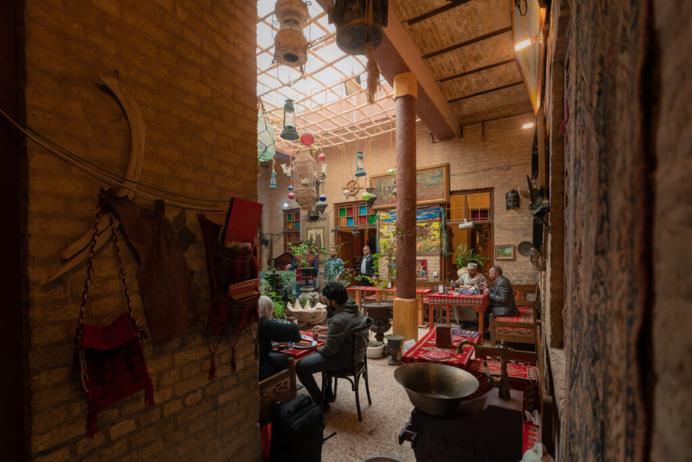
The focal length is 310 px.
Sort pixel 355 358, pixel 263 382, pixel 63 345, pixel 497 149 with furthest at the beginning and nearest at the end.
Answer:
pixel 497 149
pixel 355 358
pixel 263 382
pixel 63 345

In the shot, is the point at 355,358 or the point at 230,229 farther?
the point at 355,358

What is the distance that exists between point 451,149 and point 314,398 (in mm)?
7204

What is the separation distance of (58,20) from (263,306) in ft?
10.1

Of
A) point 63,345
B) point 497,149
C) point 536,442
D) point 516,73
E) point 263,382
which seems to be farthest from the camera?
point 497,149

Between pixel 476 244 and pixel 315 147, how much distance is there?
6.07m

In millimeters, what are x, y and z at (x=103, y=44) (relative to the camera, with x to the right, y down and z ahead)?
(-1351, -1033, 1731)

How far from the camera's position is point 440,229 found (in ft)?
27.8

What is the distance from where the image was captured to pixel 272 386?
2.94 m

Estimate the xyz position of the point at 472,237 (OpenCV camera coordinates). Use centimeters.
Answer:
(403, 19, 996)

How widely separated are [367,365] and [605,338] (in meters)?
4.71

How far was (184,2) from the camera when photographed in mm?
2162

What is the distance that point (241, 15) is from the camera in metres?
2.57

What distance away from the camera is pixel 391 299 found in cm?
777

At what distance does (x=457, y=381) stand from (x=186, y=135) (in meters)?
2.62

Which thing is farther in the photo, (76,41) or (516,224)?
(516,224)

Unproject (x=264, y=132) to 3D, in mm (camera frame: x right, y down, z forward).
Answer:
(-1006, -1210, 3846)

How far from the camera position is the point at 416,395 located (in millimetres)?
2045

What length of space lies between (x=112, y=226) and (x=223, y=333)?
1051 mm

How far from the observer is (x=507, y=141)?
25.3ft

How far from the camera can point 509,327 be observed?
190 inches

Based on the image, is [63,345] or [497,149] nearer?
[63,345]

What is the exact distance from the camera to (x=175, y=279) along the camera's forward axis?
203 cm
